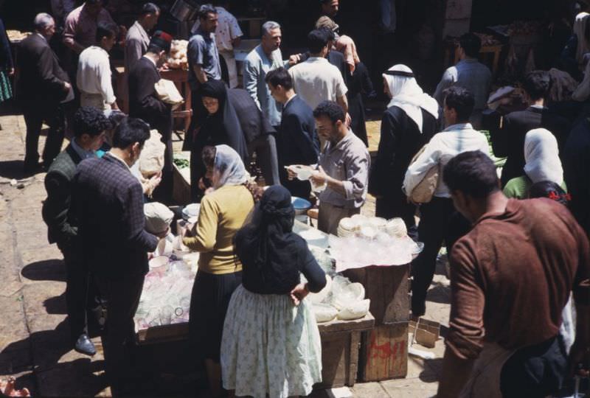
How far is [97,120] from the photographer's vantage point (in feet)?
17.4

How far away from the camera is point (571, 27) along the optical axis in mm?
12359

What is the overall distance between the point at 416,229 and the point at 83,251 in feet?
10.7

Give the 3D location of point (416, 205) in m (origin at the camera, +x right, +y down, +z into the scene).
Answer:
(1.11, 0.06, 6.73)

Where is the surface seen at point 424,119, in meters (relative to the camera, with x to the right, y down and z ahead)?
(1.12, -0.69, 6.40)

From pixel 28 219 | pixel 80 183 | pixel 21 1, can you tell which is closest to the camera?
pixel 80 183

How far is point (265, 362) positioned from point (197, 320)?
1.90 feet

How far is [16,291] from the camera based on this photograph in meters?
6.46

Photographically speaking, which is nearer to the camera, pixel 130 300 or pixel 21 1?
pixel 130 300

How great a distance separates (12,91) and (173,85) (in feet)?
11.9

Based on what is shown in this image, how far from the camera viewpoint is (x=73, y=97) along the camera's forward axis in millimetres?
8945

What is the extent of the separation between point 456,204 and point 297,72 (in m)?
4.56

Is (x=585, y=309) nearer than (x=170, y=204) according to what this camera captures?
Yes

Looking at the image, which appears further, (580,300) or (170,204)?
(170,204)

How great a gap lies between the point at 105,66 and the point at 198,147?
83.8 inches

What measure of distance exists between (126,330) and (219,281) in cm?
74

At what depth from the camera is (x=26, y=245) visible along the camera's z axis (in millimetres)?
7293

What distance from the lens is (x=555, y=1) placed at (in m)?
13.1

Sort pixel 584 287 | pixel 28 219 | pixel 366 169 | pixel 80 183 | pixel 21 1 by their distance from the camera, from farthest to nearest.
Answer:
pixel 21 1 → pixel 28 219 → pixel 366 169 → pixel 80 183 → pixel 584 287

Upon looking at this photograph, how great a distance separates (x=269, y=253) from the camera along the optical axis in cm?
434

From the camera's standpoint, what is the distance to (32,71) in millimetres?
8484

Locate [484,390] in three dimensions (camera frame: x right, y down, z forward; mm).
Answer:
(906, 920, 3533)

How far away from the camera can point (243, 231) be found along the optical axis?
14.4 feet
